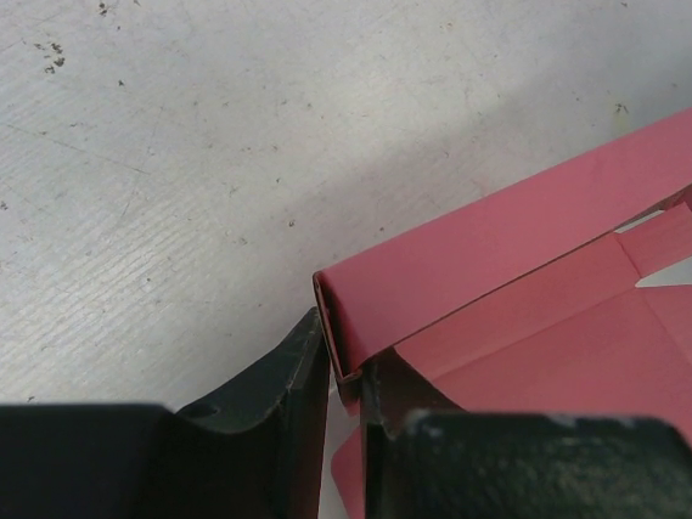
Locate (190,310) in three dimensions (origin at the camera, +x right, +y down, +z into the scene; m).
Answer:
(-0.057, 0.019, 0.177)

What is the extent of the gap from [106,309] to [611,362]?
0.19m

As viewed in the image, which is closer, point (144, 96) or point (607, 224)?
point (607, 224)

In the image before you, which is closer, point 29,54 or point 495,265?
point 495,265

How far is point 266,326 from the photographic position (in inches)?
7.25

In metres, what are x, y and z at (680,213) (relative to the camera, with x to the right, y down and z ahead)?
(0.133, -0.018, 0.184)

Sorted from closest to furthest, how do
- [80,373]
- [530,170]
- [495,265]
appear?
[495,265] < [80,373] < [530,170]

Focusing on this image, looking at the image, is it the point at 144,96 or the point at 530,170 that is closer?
the point at 144,96

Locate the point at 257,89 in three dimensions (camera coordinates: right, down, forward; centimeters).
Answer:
(-3.5, -6.8, 19.3)

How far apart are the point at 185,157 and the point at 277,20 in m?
0.07

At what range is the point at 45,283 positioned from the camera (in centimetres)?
16.4

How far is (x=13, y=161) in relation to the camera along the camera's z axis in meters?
0.17

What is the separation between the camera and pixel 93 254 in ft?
0.56

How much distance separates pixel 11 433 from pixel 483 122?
22.3 centimetres

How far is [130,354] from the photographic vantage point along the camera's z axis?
6.66 inches

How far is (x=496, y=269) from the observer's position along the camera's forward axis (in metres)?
0.11

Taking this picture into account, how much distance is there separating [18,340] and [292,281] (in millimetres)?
94

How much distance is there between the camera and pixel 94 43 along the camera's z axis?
17.7cm

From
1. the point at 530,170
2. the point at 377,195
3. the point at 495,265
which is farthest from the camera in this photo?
the point at 530,170

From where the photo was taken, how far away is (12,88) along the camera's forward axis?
16.7 centimetres

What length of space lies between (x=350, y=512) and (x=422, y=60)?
0.19 meters

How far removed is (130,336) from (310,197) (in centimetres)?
8.5

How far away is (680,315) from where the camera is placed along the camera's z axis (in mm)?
185
